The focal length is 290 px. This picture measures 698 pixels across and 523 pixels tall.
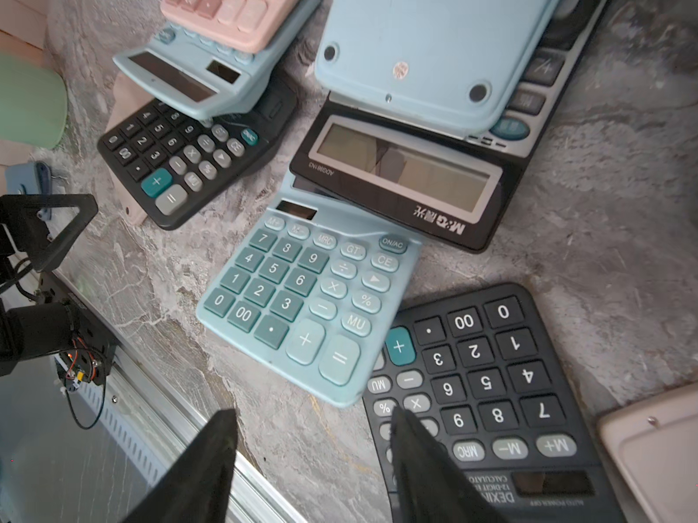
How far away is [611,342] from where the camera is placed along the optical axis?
18.4 centimetres

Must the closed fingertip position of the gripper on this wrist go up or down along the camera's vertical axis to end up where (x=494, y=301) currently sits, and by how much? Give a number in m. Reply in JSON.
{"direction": "up", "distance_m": 0.027}

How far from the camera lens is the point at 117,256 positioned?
0.342m

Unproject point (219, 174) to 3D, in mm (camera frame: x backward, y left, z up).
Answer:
(-220, 103, 64)

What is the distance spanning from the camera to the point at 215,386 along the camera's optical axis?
29.1 cm

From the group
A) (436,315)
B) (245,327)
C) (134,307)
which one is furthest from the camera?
(134,307)

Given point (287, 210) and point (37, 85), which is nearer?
point (287, 210)

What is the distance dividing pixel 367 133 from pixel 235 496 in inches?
13.39

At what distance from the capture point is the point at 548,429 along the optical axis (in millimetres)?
178

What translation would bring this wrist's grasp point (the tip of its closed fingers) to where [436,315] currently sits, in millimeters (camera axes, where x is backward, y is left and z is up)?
(-107, -67, 16)

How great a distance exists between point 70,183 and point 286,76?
1.222 ft

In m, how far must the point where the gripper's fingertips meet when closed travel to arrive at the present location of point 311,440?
0.186

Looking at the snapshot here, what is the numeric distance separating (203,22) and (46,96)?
1.110 feet

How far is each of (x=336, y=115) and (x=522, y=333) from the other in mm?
174

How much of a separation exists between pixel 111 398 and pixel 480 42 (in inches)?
20.09

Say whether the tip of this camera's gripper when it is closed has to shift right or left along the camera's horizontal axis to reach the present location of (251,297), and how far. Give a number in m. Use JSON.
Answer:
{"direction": "left", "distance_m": 0.052}

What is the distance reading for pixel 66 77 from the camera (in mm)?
371

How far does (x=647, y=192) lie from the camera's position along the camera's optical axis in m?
0.174

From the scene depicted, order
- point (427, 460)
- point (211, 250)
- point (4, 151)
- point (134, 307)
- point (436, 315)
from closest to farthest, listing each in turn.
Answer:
point (427, 460)
point (436, 315)
point (211, 250)
point (134, 307)
point (4, 151)

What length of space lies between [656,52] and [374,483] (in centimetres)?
30.4

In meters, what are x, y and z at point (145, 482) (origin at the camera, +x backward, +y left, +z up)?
(-0.337, 0.252, -0.255)

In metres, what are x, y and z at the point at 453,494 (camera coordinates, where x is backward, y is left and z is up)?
(-0.063, -0.021, -0.044)

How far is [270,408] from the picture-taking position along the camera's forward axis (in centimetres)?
26.7

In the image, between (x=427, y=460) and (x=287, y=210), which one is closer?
(x=427, y=460)

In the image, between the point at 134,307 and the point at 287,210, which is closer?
the point at 287,210

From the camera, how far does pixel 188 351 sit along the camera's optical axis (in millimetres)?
302

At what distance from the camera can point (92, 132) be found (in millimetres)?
351
